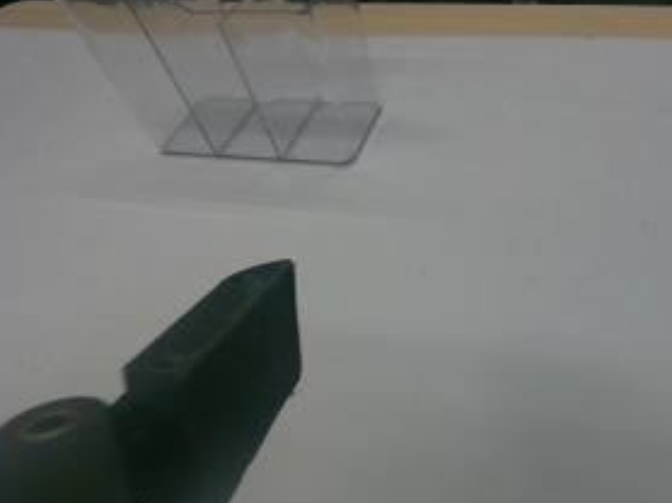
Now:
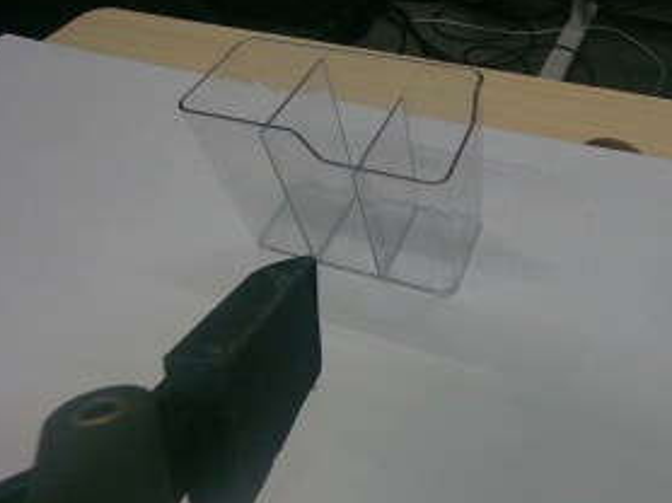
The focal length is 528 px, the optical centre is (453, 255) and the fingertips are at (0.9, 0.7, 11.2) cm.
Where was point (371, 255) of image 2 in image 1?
[270, 143]
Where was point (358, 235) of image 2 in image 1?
[258, 131]
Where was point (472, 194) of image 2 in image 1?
[360, 72]
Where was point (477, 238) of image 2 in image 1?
[376, 119]
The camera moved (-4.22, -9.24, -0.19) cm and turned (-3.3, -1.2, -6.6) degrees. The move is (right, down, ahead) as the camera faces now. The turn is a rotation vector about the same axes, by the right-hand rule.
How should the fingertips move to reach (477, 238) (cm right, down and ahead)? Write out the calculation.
In image 1: (376, 119)
Lens distortion: small
With the camera's turn undone = (376, 119) rotated by (3.3, 1.2, 6.6) degrees = (404, 79)
Parallax in y = 79 − 238 = -159 px
Pixels from centre = 79 − 255 = -176 px
Depth = (focal length × move down − pixels from centre × move ahead) / parallax = (528 × (-9.24) − (-176) × (-0.19)) / (-159) = (-4878.72 − 33.44) / (-159) = -4912.16 / (-159) = 30.9 cm
Right of the camera = (x − centre x) × depth / focal length = (477 − 453) × 30.9 / 528 = 1.4 cm
Down from the camera = (y − centre y) × depth / focal length = (238 − 255) × 30.9 / 528 = -1.0 cm
Offset = (right, down, depth) − fingertips = (1.4, -1.0, 30.9) − (0.9, 0.7, 11.2) = (0.5, -1.7, 19.7) cm
Would closing now pinch that exact spot? no
